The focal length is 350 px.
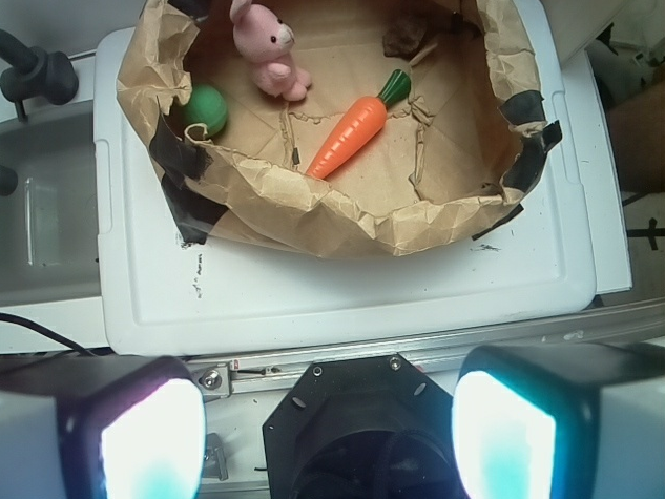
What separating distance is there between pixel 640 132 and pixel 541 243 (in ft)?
0.843

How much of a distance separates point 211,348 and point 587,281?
12.54 inches

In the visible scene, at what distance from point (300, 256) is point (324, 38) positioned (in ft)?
0.629

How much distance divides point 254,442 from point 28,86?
36.3 centimetres

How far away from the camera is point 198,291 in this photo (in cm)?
28.0

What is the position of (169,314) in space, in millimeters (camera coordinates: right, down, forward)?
(-135, 54, 278)

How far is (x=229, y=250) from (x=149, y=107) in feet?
0.422

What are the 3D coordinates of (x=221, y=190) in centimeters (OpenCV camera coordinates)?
(-6.0, -3.2, 18.5)

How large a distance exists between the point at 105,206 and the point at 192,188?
0.151 meters

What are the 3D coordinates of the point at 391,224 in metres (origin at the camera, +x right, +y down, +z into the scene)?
(0.030, -0.013, 0.178)

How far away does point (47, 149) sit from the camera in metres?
0.297

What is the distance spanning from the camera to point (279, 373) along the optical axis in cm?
27.9

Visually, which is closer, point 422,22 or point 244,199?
point 244,199

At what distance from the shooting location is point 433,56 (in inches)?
11.59

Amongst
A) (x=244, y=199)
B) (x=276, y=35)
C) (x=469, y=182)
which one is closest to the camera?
(x=244, y=199)

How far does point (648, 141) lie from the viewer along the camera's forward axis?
0.386m

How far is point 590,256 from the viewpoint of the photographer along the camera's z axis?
0.950ft

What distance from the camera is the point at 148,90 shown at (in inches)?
7.41

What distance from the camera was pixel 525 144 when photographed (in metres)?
0.183

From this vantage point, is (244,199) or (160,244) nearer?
(244,199)

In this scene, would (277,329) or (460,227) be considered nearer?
(460,227)

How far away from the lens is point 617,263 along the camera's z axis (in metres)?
0.294

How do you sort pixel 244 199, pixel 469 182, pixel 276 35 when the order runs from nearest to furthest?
1. pixel 244 199
2. pixel 276 35
3. pixel 469 182
